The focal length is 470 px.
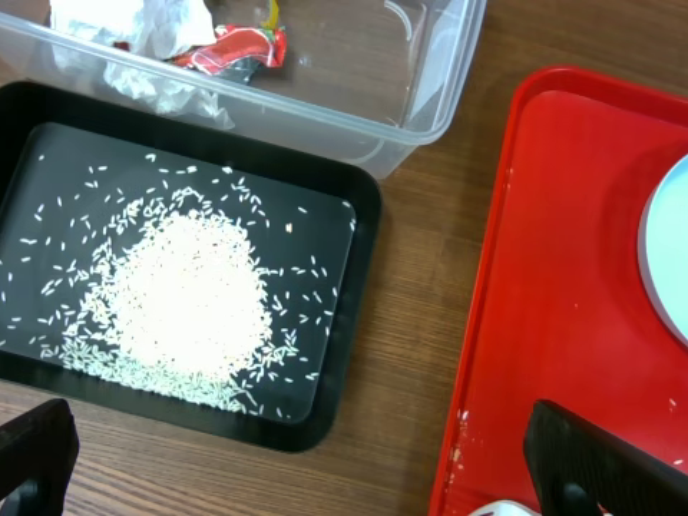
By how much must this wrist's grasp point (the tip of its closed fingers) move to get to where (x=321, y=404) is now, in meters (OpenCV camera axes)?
(-0.006, 0.065, 0.218)

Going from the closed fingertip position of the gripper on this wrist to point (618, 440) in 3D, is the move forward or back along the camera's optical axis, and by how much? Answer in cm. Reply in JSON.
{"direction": "back", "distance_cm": 1.7}

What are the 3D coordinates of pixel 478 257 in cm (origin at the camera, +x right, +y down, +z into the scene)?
(10.0, 0.0, 36.0)

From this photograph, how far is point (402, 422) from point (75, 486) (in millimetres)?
223

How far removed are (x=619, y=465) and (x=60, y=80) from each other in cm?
38.0

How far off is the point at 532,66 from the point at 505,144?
83 millimetres

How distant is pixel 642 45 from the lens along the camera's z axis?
0.418 m

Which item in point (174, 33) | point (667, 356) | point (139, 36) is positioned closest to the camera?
point (139, 36)

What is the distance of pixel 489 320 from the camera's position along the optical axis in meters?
0.351

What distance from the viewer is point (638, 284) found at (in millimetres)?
373

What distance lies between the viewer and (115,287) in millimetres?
313

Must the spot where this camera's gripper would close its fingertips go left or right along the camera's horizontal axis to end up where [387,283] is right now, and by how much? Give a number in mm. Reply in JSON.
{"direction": "right", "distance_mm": 40}

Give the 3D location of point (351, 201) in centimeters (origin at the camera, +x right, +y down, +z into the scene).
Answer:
(0.5, -4.1, 34.3)

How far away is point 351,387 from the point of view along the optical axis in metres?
0.328

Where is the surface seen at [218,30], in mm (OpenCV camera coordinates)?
(-95, -171, 343)

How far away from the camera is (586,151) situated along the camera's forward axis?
389mm

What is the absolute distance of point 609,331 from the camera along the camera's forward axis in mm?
363

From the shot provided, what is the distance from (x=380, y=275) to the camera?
0.347 metres

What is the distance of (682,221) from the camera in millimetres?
384

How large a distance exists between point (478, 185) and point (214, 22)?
24.5cm

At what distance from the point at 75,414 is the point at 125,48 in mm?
253

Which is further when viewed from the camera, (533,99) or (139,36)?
(533,99)

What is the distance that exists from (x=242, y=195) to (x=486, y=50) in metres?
0.237

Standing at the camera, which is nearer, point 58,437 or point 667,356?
point 58,437

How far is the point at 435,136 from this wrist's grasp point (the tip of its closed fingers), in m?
0.204

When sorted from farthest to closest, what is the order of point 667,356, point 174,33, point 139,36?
point 667,356 > point 174,33 > point 139,36

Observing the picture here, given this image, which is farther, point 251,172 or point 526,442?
point 251,172
